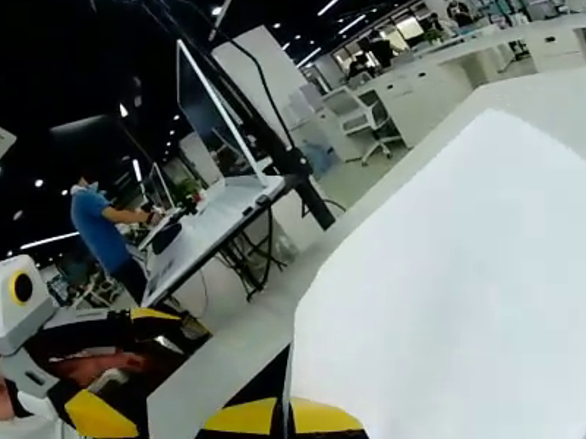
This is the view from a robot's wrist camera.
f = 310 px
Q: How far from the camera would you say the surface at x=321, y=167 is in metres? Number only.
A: 4.01
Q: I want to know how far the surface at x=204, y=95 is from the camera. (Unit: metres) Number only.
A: 0.40
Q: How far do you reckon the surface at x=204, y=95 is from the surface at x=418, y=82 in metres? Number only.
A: 2.32
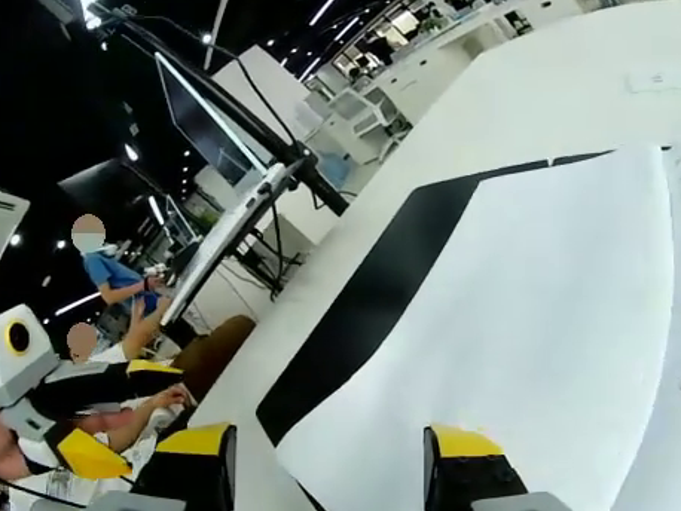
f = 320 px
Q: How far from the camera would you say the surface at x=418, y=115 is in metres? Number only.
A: 2.50
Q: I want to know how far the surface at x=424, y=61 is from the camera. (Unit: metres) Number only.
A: 2.07
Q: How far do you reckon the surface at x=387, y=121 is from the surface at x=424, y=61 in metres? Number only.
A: 0.85
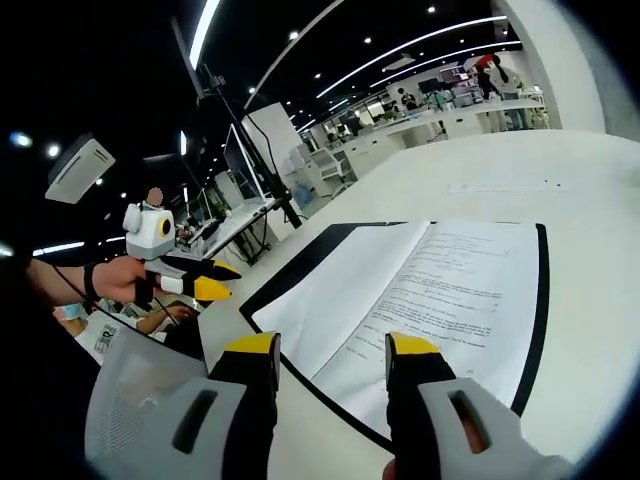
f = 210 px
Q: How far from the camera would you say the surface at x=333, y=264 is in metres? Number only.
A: 0.39
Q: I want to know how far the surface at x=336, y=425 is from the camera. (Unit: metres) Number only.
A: 0.14
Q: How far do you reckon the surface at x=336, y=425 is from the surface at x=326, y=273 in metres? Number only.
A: 0.25
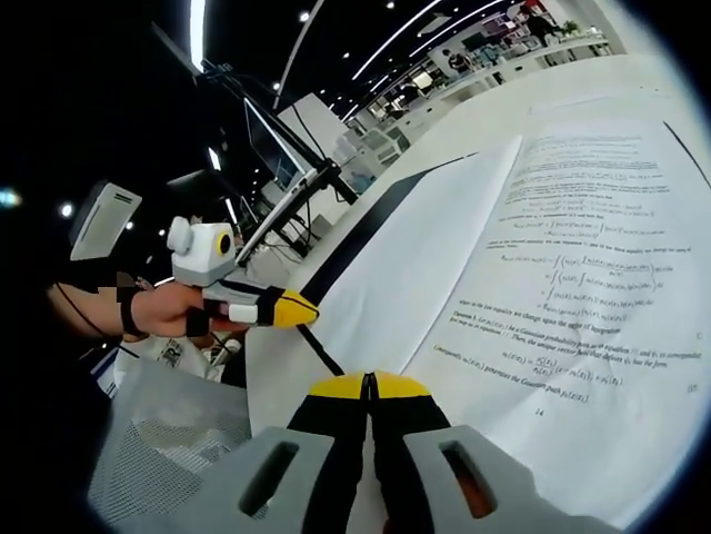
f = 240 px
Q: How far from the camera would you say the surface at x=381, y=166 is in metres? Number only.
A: 3.26
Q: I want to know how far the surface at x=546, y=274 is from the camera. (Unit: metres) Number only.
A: 0.09
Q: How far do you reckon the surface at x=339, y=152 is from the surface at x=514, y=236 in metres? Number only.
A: 4.29
